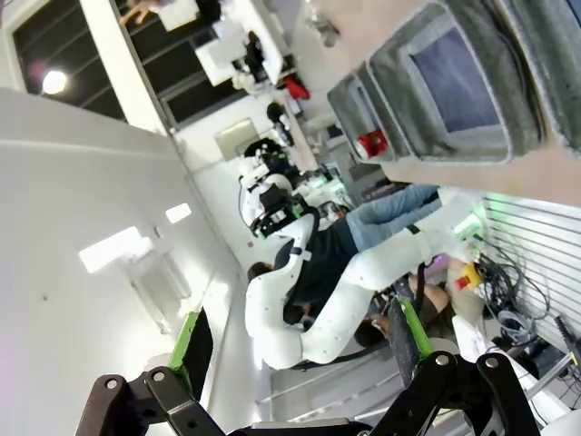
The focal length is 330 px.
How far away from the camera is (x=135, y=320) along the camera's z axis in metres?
2.376

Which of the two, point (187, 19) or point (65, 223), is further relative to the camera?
point (187, 19)

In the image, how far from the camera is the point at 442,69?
463mm

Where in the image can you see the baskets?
[473,149]

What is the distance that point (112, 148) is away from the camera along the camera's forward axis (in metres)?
3.437

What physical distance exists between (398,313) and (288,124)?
2417 millimetres

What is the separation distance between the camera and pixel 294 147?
2.784m

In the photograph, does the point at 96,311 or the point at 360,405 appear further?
the point at 360,405

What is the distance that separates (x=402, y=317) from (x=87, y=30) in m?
6.929

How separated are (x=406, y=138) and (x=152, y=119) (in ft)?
18.802

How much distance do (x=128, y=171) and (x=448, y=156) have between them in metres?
3.802

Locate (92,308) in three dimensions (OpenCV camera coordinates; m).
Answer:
(-1.322, 0.552, 1.953)

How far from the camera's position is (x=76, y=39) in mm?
4607

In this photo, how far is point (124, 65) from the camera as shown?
504.1 cm

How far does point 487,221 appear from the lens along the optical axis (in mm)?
788

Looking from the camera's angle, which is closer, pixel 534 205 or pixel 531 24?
pixel 531 24

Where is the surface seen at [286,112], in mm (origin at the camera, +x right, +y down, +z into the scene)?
(-3, -811, 2264)

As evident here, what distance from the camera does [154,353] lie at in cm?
236.0
